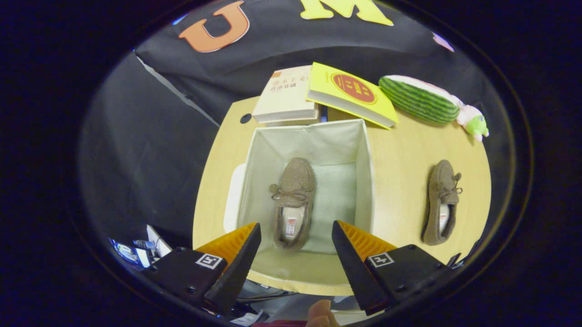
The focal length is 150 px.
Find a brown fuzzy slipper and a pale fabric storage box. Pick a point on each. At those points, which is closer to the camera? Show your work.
Brown fuzzy slipper: pixel (293, 192), depth: about 31.2 cm
Pale fabric storage box: pixel (342, 144), depth: about 27.2 cm
Compare the depths: 27.2 < 31.2
Closer to the camera: pale fabric storage box
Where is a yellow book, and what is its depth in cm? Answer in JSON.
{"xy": [338, 90], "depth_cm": 30.0}
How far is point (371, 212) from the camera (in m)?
0.162
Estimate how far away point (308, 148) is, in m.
0.305
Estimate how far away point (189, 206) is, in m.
0.826
